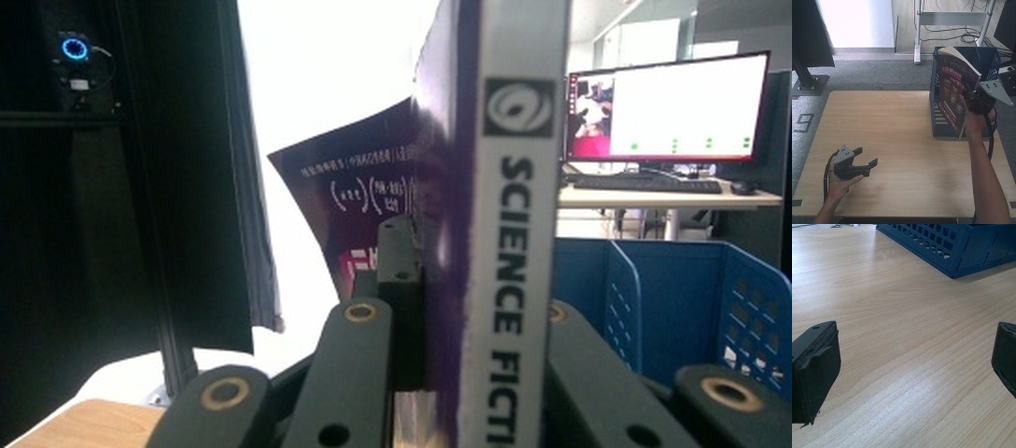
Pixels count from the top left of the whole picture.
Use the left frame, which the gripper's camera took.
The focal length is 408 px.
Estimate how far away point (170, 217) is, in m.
1.425
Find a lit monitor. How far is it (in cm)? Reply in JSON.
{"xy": [667, 107], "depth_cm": 148.9}
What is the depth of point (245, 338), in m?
1.521
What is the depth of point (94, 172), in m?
1.325
